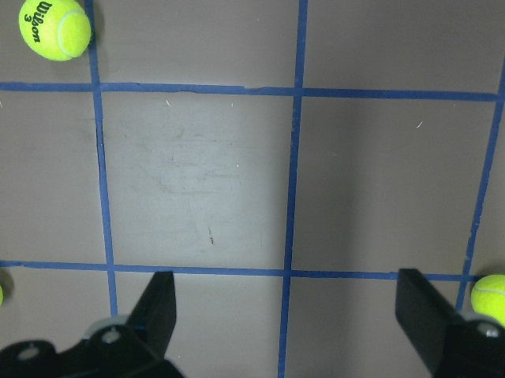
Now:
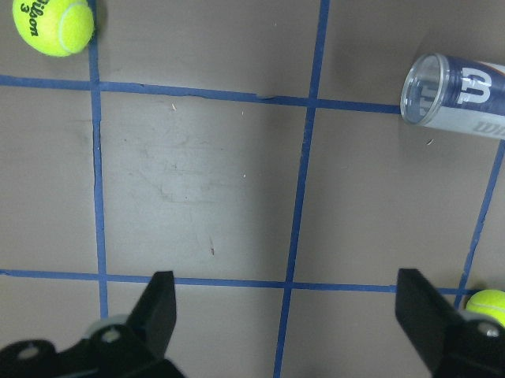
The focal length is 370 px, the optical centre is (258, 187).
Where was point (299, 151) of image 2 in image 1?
[289, 140]
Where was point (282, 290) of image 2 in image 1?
[281, 278]
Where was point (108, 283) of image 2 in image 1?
[116, 273]
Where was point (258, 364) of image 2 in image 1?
[262, 353]
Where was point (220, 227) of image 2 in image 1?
[217, 217]
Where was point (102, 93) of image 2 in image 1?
[102, 93]
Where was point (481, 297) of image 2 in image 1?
[486, 282]
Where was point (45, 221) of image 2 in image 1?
[57, 215]
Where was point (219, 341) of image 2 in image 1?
[223, 330]
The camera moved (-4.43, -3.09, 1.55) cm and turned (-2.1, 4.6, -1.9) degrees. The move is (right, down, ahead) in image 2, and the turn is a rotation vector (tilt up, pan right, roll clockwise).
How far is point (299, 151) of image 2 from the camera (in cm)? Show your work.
Same point in image 1: (289, 140)
Lens distortion: small
With the camera's turn undone = (289, 140) rotated by (2.1, -4.6, 1.9) degrees = (261, 127)
Parallax in x = 261 - 299 = -38 px
Pixels from centre = 261 - 258 = 3 px
Depth = (focal length * move right - pixels from centre * move ahead) / parallax = (370 * (-4.43) - 3 * 1.55) / (-38) = (-1639.1 - 4.65) / (-38) = -1643.75 / (-38) = 43.3 cm
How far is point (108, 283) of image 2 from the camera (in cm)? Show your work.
Same point in image 1: (116, 273)
Lens distortion: small
With the camera's turn undone = (116, 273) rotated by (2.1, -4.6, 1.9) degrees = (79, 256)
Parallax in x = 79 - 108 = -29 px
Pixels from centre = 79 - 258 = -179 px
Depth = (focal length * move right - pixels from centre * move ahead) / parallax = (370 * (-4.43) - (-179) * 1.55) / (-29) = (-1639.1 - (-277.45)) / (-29) = -1361.65 / (-29) = 47.0 cm
